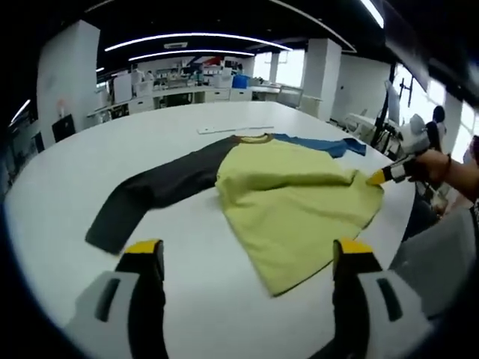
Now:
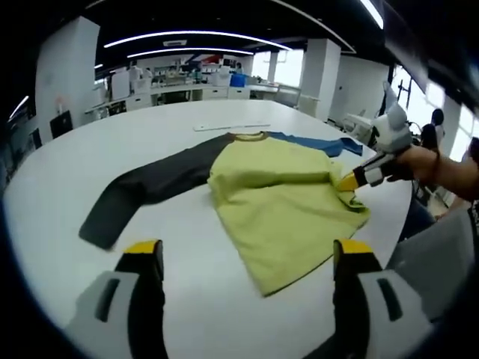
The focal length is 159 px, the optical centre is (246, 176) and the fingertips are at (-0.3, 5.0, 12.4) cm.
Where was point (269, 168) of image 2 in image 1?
[274, 170]
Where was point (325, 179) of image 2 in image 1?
[332, 180]
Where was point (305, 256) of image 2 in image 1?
[312, 257]
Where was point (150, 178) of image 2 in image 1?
[157, 182]
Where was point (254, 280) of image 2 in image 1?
[262, 281]
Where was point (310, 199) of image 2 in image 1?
[317, 200]
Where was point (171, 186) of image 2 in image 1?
[179, 190]
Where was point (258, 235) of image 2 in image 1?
[266, 236]
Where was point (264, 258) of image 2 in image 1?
[272, 259]
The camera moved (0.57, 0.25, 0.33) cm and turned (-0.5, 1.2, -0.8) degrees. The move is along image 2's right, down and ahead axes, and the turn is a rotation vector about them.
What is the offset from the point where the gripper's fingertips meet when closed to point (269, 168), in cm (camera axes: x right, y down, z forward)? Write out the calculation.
In image 1: (274, 170)
Lens distortion: small
Without the rotation = (274, 170) rotated by (0.5, -1.2, 0.8) degrees = (271, 169)
Disparity in x = 271 − 269 = 2 px, too small to triangulate
Estimated depth ≈ 29.7 cm
Right of the camera = (x − centre x) × depth ÷ focal length = (269 − 246) × 29.7 ÷ 159 = 4.3 cm
Down from the camera = (y − centre y) × depth ÷ focal length = (168 − 176) × 29.7 ÷ 159 = -1.5 cm
Offset = (right, down, depth) − fingertips = (4.3, -1.5, 29.7) − (-0.3, 5.0, 12.4) = (4.6, -6.5, 17.3) cm
Between the fingers? no
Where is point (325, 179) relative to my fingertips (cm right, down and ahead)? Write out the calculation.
In image 1: (332, 180)
Lens distortion: small
Without the rotation = (332, 180) rotated by (0.5, -1.2, 0.8) degrees = (328, 180)
Disparity in x = 328 − 325 = 3 px, too small to triangulate
Estimated depth ≈ 31.1 cm
Right of the camera ≈ 17.1 cm
Down from the camera ≈ 0.6 cm
Offset = (right, down, depth) − fingertips = (17.1, 0.6, 31.1) − (-0.3, 5.0, 12.4) = (17.4, -4.4, 18.7) cm
Between the fingers? no
